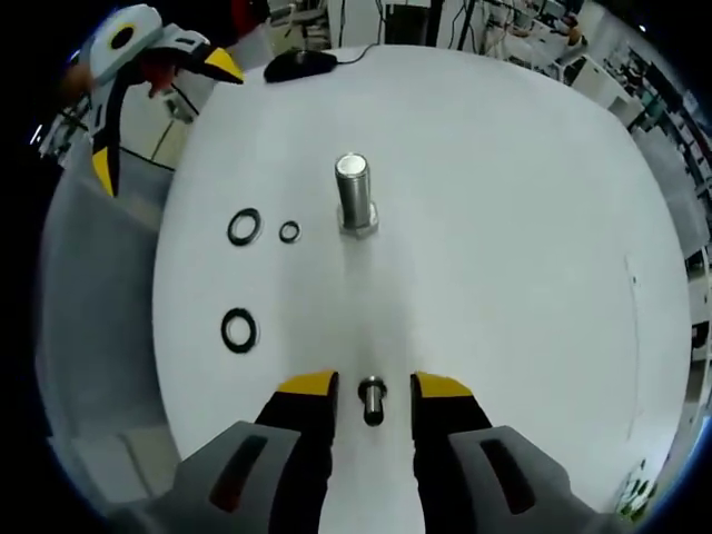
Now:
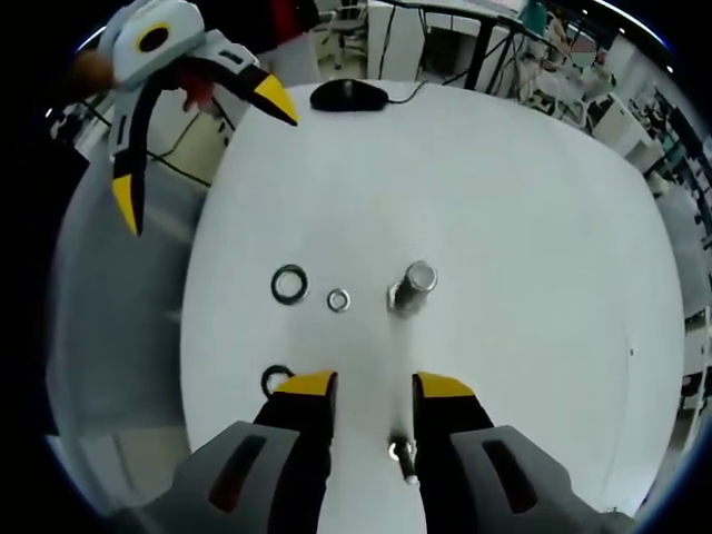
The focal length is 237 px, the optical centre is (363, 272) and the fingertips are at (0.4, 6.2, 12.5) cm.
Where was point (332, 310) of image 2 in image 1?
[285, 241]
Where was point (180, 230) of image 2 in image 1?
[150, 211]
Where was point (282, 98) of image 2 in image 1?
[226, 64]
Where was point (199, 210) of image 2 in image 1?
[167, 190]
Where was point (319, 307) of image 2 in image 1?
[273, 241]
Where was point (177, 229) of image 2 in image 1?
[147, 212]
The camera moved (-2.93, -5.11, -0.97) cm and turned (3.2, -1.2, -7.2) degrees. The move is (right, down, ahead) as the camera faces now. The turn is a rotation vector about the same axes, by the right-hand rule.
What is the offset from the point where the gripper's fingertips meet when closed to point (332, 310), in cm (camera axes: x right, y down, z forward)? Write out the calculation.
Match in image 1: (285, 241)
Lens distortion: small
Without the rotation = (285, 241) rotated by (-3.2, 1.2, 7.2) degrees = (295, 245)
Disparity in y = 245 - 310 = -65 px
Pixels from centre = 245 - 272 = -27 px
Depth = (focal length * move down - pixels from centre * move ahead) / disparity = (237 * (-5.11) - (-27) * (-0.97)) / (-65) = (-1211.07 - 26.19) / (-65) = -1237.26 / (-65) = 19.0 cm
Right of the camera = (x - centre x) * depth / focal length = (332 - 363) * 19.0 / 237 = -2.5 cm
Down from the camera = (y - centre y) * depth / focal length = (310 - 272) * 19.0 / 237 = 3.0 cm
Offset = (right, down, depth) - fingertips = (-2.5, 3.0, 19.0) - (0.4, 6.2, 12.5) = (-2.9, -3.2, 6.5) cm
Is that point where the fingertips would close? no
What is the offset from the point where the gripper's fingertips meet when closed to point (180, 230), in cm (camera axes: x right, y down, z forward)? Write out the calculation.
Match in image 1: (150, 211)
Lens distortion: too large to triangulate
Estimated depth ≈ 20.7 cm
Right of the camera ≈ -20.9 cm
Down from the camera ≈ -4.7 cm
Offset = (right, down, depth) - fingertips = (-20.9, -4.7, 20.7) - (0.4, 6.2, 12.5) = (-21.3, -10.9, 8.2) cm
Is that point where the fingertips would close? no
